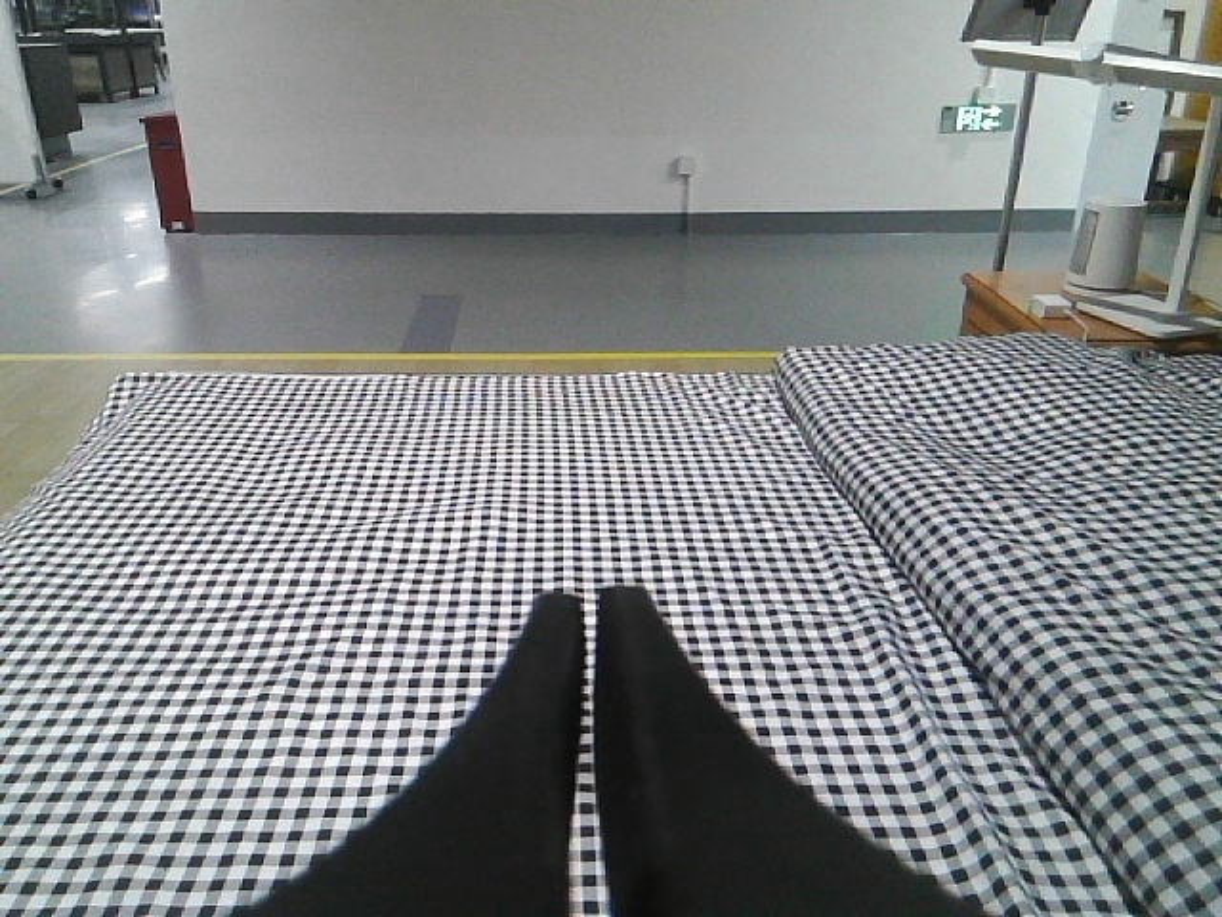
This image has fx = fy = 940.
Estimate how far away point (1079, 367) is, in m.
1.285
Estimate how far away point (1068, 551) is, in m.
0.893
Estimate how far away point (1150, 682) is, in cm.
70.8
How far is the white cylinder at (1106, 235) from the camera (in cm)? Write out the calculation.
Physical size ~ 17.4 cm
Edges: (1099, 288), (1111, 199)
Apparent size = sqrt((1111 - 1099)**2 + (288 - 199)**2) = 90 px
Depth = focal length * physical size / apparent size = 940 * 17.4 / 90 = 181.7 cm
